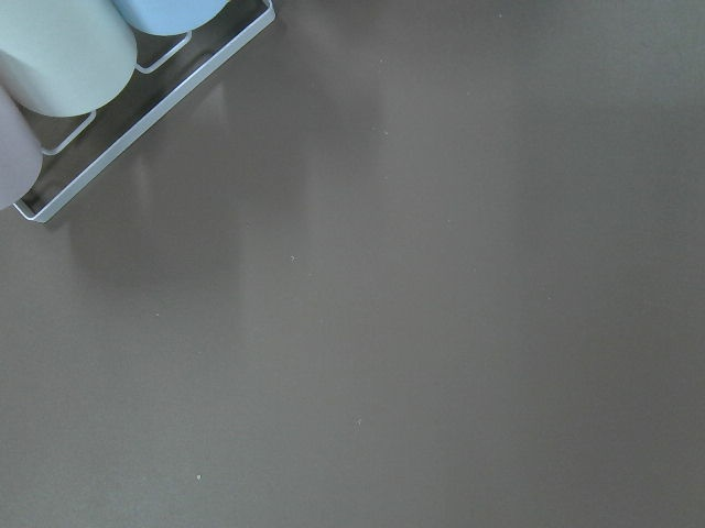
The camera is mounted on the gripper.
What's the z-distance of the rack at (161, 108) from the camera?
From the viewpoint of this photo, the rack at (161, 108) is 36.8 cm away.
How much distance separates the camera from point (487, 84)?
The camera depth at point (487, 84) is 37.0 cm.
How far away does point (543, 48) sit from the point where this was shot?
From the viewpoint of this photo, point (543, 48) is 37.0 cm away.
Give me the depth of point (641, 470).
Looking through the camera, point (641, 470) is about 35.6 cm away.
